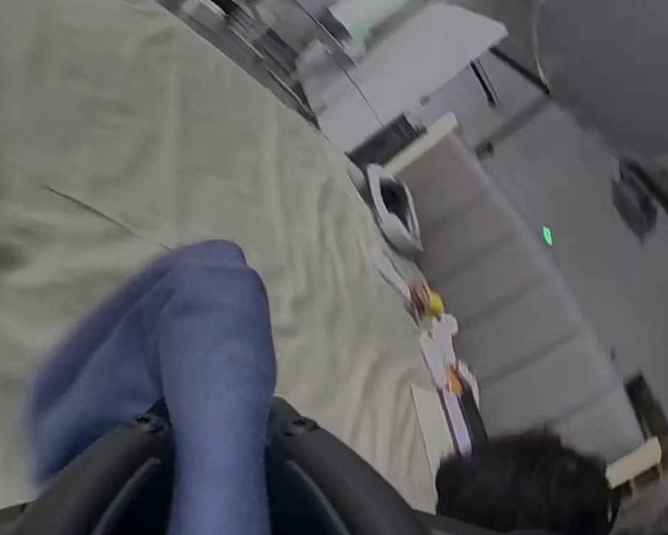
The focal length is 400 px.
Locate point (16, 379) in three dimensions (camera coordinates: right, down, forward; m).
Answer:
(-0.168, 0.068, 0.168)

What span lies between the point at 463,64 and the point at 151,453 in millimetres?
3124

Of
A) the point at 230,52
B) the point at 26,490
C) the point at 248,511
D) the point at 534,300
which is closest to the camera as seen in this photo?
the point at 248,511

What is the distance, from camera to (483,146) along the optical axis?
1.672m

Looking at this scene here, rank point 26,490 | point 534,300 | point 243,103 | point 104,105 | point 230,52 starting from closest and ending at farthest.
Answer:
point 26,490 < point 104,105 < point 243,103 < point 534,300 < point 230,52

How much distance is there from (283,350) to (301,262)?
0.182 meters

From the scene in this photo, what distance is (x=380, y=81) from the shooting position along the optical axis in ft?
10.730

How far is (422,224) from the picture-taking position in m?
1.250

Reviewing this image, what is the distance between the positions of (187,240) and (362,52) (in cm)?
389.0

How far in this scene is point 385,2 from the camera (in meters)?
3.482

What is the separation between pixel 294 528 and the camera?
0.079m

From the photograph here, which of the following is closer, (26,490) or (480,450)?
(26,490)

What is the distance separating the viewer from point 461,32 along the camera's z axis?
111.78 inches

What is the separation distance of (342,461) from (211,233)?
371mm

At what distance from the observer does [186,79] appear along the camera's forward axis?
59.8 centimetres

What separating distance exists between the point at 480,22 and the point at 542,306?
2762 mm

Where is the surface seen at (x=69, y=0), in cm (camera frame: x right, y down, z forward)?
(-36.9, -40.0, 41.1)

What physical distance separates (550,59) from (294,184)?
1.169m

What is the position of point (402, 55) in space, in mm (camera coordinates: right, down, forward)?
(695, -1826, 3240)

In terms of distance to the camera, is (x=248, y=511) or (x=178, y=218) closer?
(x=248, y=511)

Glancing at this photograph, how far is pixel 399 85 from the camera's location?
3050 millimetres

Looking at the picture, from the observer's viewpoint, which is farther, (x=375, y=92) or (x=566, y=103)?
(x=375, y=92)

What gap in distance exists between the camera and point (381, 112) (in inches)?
119.09
